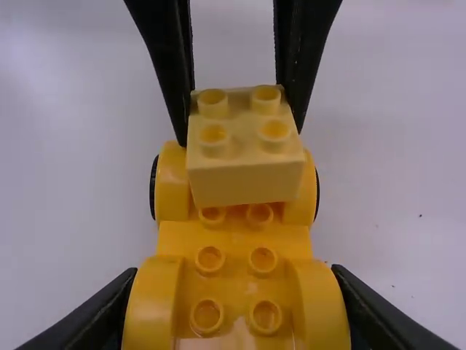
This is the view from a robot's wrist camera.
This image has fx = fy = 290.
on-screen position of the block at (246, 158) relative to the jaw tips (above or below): Above
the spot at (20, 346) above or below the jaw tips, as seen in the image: Below
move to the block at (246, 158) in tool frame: Right 3 mm, up 43 mm, forward 5 mm
